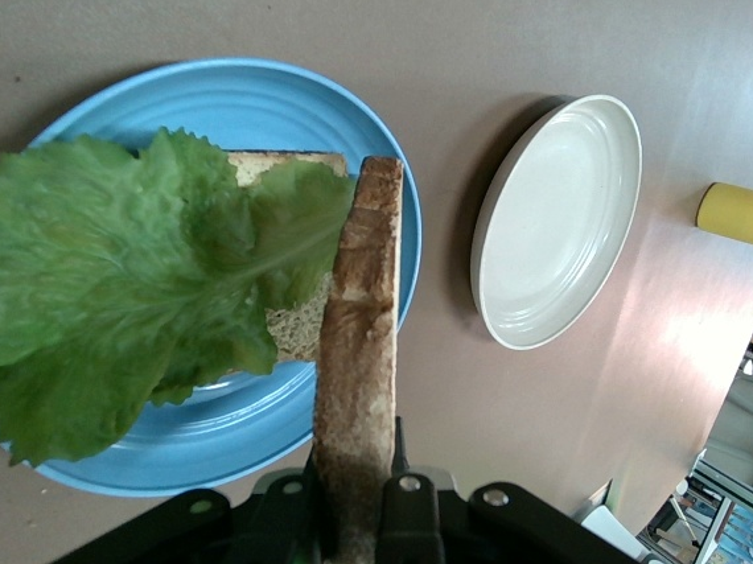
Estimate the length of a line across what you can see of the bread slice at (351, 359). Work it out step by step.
Actual size: about 1.8 cm
Edges: (319, 359), (395, 361)
Size in pixels = sqrt((395 - 319)^2 + (361 - 359)^2) = 76 px
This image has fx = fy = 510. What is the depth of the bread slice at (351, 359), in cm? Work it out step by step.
Distance = focal length * actual size / size in pixels = 510 * 1.8 / 76 = 12.1 cm
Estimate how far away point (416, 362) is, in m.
0.37
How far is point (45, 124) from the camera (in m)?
0.18
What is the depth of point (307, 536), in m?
0.10
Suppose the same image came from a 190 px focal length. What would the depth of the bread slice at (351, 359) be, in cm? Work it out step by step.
Distance = focal length * actual size / size in pixels = 190 * 1.8 / 76 = 4.5 cm
